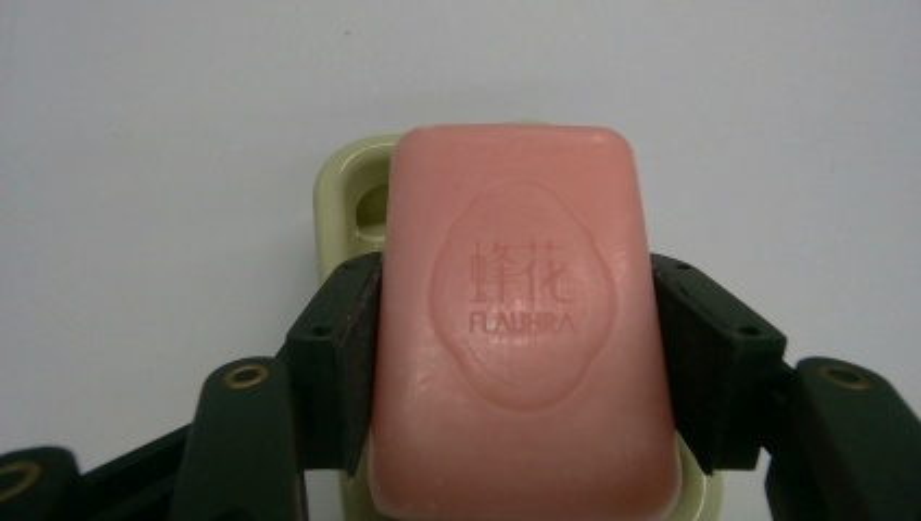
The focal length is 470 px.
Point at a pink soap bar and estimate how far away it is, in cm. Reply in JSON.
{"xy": [522, 428], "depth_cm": 6.9}
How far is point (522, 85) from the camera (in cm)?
19.8
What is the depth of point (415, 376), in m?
0.071
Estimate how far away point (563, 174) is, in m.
0.082
